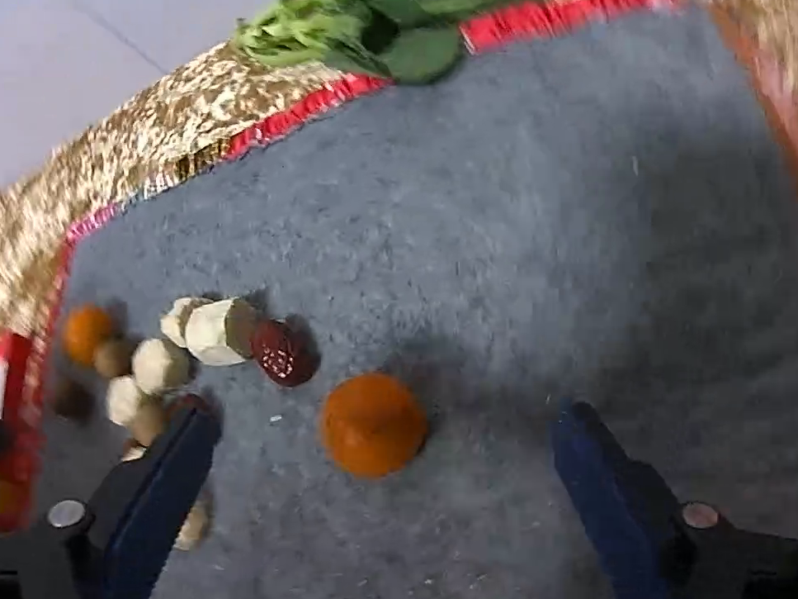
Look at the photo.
The smaller orange has a depth from the camera of 6 inches.
